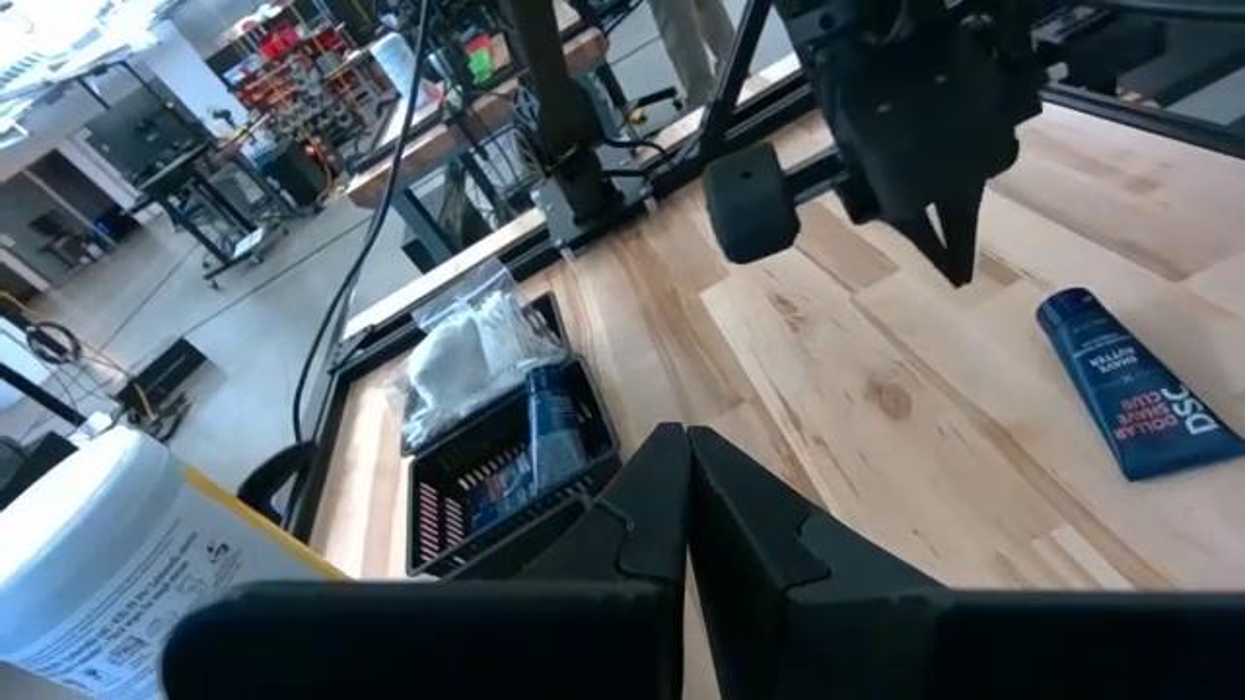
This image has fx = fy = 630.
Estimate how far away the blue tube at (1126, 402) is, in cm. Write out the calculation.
Real size ≈ 10.2 cm
Edge pixels: (1037, 316), (1192, 465)
Size in pixels = √((1192 − 1037)² + (465 − 316)²) = 215 px
Depth = focal length × real size ÷ size in pixels = 630 × 10.2 ÷ 215 = 29.9 cm
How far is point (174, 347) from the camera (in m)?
3.827
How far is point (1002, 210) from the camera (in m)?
0.436
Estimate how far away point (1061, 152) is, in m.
0.448
